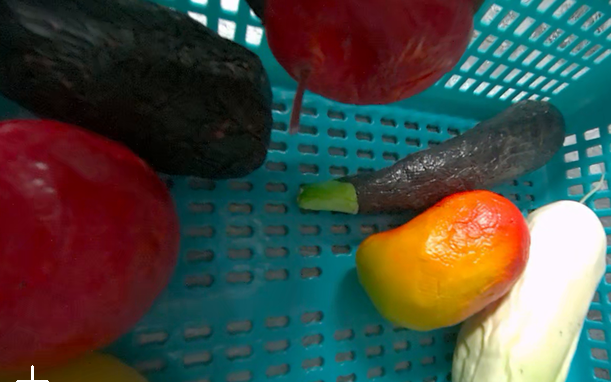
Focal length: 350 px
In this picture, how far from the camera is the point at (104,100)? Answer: About 111 mm.
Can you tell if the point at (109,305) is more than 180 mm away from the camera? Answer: No
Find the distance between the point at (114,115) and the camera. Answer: Roughly 113 mm.
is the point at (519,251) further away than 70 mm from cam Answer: Yes
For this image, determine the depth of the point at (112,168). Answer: About 104 mm from the camera.
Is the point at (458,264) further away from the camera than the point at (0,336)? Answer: Yes
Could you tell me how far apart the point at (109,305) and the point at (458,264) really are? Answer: Close to 116 mm.
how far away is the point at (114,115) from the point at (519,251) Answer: Looks like 156 mm.
